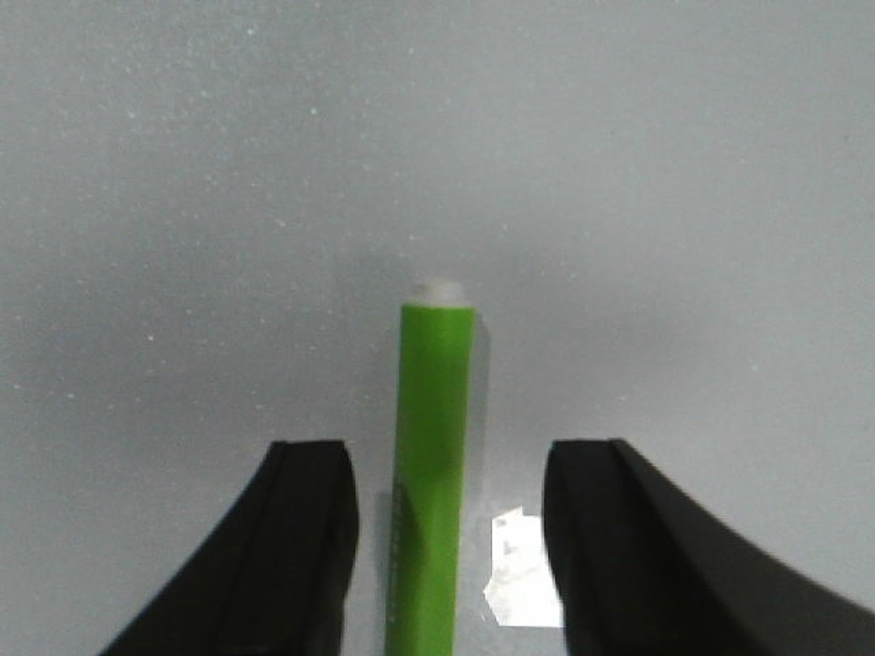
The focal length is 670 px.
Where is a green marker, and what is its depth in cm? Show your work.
Position in the image: (434, 463)
Edge pixels: (394, 468), (464, 471)
Size in pixels = sqrt((464 - 394)^2 + (471 - 468)^2) = 70 px
Physical size: about 1.5 cm
Distance = focal length * physical size / size in pixels = 670 * 1.5 / 70 = 14.4 cm
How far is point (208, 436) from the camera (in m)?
0.156
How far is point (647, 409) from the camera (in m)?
0.157
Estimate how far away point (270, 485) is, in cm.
9.7
